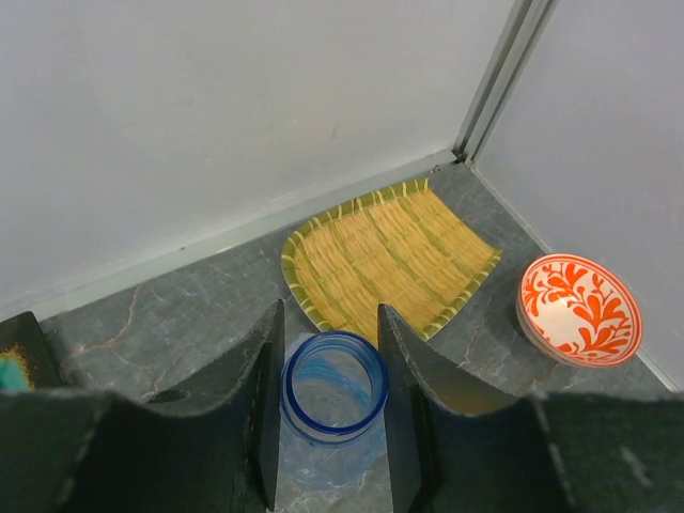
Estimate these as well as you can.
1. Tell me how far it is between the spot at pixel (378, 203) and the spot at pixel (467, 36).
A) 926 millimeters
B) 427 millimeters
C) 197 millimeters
C)
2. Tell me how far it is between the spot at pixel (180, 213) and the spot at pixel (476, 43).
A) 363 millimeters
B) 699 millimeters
A)
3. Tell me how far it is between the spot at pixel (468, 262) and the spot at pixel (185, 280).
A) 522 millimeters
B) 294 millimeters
B)
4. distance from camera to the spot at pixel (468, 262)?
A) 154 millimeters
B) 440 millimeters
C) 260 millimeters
B)
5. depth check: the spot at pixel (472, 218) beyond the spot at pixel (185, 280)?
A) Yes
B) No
A)
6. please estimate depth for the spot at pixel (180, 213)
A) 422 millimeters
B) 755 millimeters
A)
